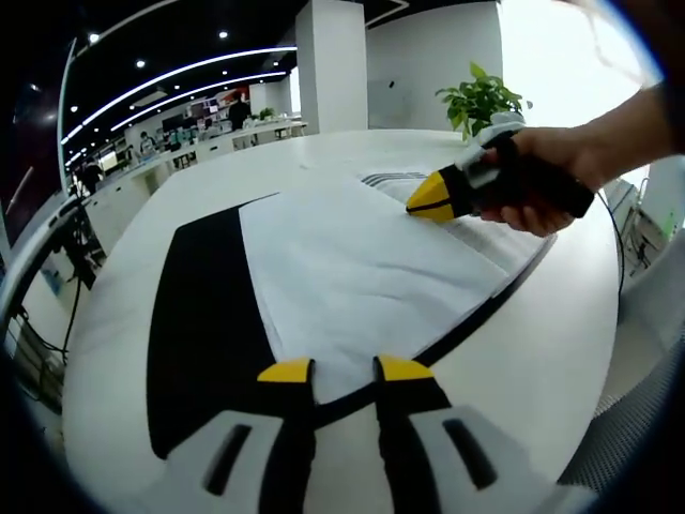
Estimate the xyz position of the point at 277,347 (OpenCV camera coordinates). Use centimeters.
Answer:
(-4.3, 5.8, 13.2)

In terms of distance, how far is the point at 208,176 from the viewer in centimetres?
52.8

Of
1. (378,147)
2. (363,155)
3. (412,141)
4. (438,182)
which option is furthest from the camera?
(412,141)

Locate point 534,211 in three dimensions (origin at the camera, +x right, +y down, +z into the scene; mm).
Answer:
(173, -41, 148)

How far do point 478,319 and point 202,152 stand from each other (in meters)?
2.407

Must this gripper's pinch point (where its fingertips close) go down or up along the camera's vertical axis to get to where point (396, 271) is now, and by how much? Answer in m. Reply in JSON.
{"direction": "up", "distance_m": 0.047}

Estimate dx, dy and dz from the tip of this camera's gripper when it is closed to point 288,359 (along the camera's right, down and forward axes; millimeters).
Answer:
(-38, 4, 9)

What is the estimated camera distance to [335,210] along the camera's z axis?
10.49 inches

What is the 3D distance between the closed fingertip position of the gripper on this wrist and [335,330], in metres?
0.029

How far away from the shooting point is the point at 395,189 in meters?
0.304

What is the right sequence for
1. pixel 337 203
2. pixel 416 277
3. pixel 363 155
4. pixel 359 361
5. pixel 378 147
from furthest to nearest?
pixel 378 147 > pixel 363 155 > pixel 337 203 > pixel 416 277 > pixel 359 361

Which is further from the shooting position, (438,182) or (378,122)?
(378,122)

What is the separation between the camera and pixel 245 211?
0.976ft

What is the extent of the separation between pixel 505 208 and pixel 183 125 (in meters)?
5.934

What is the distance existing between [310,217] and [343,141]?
23.11 inches

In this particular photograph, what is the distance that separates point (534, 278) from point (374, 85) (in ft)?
12.776

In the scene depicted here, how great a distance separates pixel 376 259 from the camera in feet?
0.623

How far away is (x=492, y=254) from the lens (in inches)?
7.11

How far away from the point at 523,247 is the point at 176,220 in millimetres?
505

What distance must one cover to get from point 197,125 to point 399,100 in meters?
3.925

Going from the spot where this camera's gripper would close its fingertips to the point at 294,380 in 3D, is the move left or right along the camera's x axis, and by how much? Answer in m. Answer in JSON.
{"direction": "left", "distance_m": 0.025}

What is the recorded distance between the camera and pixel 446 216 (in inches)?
8.45

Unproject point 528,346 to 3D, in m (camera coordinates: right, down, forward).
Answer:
(0.134, 0.066, 0.114)

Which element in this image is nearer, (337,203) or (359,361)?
(359,361)

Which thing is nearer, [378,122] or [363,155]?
[363,155]

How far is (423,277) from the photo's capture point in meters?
0.168

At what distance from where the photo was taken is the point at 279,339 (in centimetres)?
13.6
